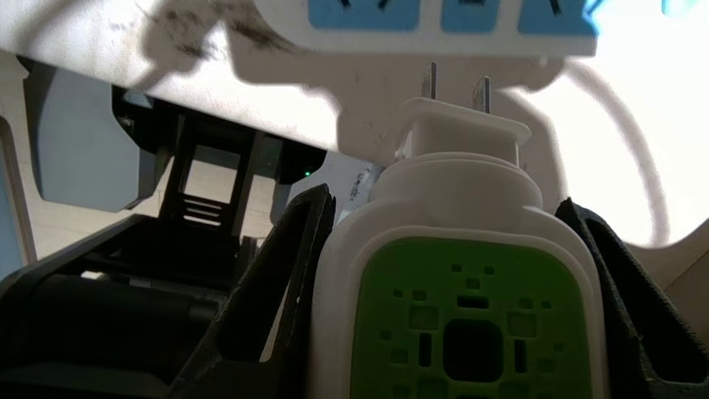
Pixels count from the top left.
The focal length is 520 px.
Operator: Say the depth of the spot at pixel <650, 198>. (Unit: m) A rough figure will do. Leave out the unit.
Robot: 0.25
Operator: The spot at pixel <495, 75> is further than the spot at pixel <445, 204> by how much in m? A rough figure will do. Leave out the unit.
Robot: 0.12
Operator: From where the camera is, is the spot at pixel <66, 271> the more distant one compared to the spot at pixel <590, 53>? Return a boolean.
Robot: True
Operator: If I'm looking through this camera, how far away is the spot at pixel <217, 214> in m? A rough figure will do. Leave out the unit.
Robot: 0.74
